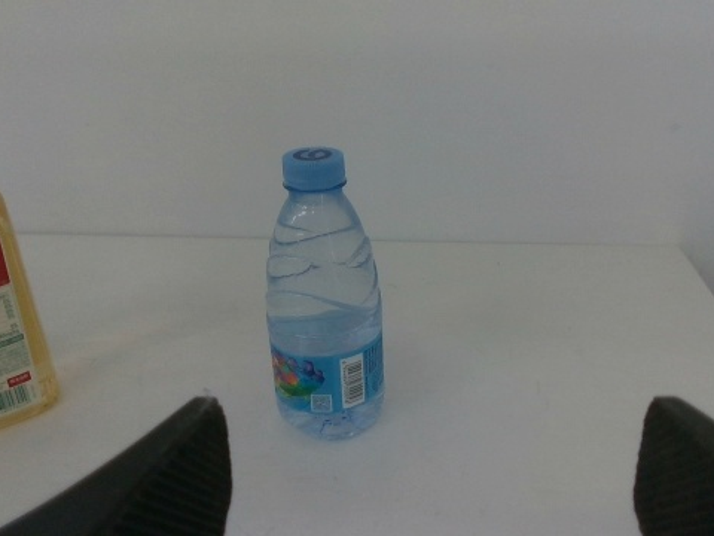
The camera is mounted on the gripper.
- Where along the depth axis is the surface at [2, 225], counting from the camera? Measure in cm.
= 38.3
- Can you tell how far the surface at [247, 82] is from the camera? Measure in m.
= 0.598
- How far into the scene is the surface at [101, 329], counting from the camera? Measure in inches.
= 20.4
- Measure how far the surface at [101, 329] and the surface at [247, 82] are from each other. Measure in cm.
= 24.4
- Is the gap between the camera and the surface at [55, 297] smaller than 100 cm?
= Yes.
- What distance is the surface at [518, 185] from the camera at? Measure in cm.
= 61.0
